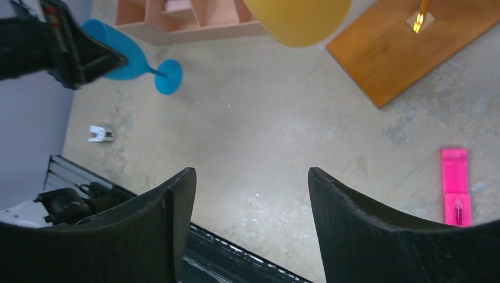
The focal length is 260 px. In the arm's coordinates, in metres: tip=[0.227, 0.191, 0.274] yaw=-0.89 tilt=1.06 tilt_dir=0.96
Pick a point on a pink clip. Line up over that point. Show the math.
Pink clip: pixel (453, 155)
Where the gripper would land: (332, 170)
Gap right in the image ≈ 0.148 m
Gap up in the image ≈ 0.017 m
Image right, in the arm's axes = (cos(yaw), sin(yaw)) = (cos(-0.89), sin(-0.89)) = (0.629, -0.777)
Image up, in the arm's axes = (-sin(yaw), cos(yaw)) = (0.777, 0.629)
Move = gap right · image right + gap up · image up = 0.148 · (0.629, -0.777) + 0.017 · (0.777, 0.629) = (0.106, -0.104) m
New position = tip + move = (0.227, 0.191) + (0.106, -0.104) = (0.333, 0.087) m
Distance to move = √(0.106² + (-0.104)²) = 0.148 m
Lined up before moving (within 0.02 m)? 0.148 ≥ 0.02, so no
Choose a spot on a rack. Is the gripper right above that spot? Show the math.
Rack: pixel (164, 22)
Where the gripper would land: (332, 170)
Gap right in the image ≈ -0.286 m
Gap up in the image ≈ 0.278 m
Image right, in the arm's axes = (cos(yaw), sin(yaw)) = (cos(-0.89), sin(-0.89)) = (0.629, -0.777)
Image up, in the arm's axes = (-sin(yaw), cos(yaw)) = (0.777, 0.629)
Move = gap right · image right + gap up · image up = -0.286 · (0.629, -0.777) + 0.278 · (0.777, 0.629) = (0.036, 0.397) m
New position = tip + move = (0.227, 0.191) + (0.036, 0.397) = (0.263, 0.588) m
Distance to move = √(0.036² + 0.397²) = 0.399 m
Lined up (within 0.02 m)? 0.399 ≥ 0.02, so no
